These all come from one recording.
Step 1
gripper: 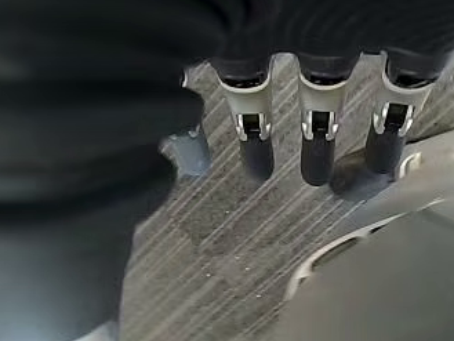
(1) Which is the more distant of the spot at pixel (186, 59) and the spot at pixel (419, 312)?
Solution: the spot at pixel (419, 312)
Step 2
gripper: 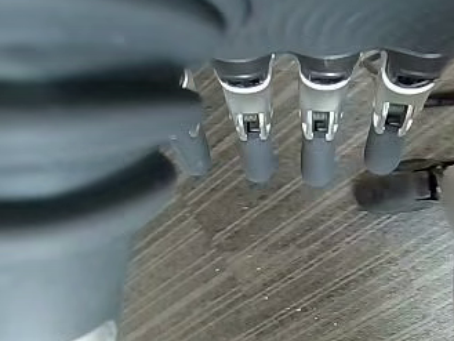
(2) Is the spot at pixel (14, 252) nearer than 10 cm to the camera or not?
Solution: yep
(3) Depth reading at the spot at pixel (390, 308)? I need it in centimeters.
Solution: 57.1 cm
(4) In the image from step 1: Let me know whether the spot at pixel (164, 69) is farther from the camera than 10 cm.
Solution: nope
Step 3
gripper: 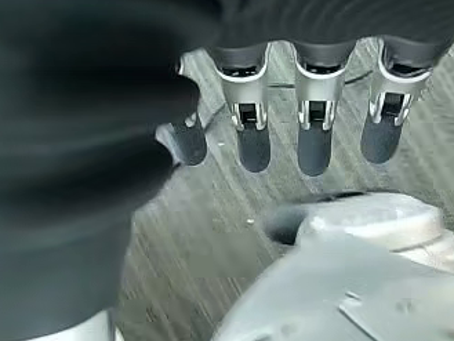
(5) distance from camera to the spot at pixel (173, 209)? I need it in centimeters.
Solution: 81.0 cm
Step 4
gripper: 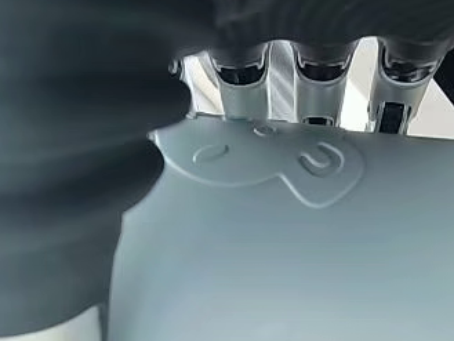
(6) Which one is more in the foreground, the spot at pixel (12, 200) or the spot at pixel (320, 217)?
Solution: the spot at pixel (12, 200)
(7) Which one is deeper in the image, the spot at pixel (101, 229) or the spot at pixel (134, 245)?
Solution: the spot at pixel (134, 245)
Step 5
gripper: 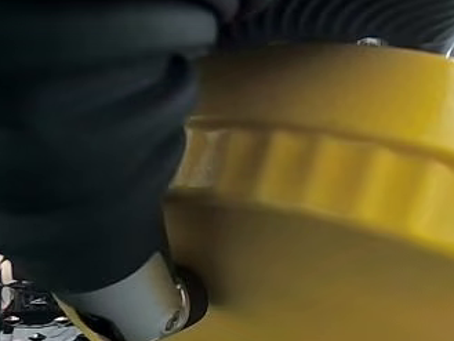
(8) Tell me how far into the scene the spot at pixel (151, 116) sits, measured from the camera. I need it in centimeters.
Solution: 6.5 cm
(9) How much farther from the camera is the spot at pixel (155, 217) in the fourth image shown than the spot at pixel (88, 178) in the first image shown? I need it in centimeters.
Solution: 4.0 cm
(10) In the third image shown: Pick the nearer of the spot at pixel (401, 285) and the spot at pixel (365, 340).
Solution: the spot at pixel (365, 340)
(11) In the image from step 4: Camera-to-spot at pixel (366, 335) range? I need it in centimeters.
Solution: 7.9 cm
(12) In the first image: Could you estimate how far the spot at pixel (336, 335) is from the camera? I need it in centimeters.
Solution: 14.1 cm
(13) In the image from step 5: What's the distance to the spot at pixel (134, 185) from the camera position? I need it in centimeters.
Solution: 7.1 cm
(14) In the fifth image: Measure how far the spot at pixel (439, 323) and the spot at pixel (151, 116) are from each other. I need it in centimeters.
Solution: 7.7 cm
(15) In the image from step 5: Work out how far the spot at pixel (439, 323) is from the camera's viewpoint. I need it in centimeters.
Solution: 9.2 cm
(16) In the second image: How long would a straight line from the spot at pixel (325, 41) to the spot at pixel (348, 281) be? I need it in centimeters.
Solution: 55.0 cm
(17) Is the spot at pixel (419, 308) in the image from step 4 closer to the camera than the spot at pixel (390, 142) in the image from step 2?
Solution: yep
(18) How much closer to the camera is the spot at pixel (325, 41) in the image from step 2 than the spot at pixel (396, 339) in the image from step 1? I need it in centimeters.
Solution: 2.9 cm
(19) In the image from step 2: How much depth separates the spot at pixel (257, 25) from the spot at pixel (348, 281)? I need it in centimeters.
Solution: 50.8 cm
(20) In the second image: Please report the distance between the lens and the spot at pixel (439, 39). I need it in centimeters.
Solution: 9.6 cm
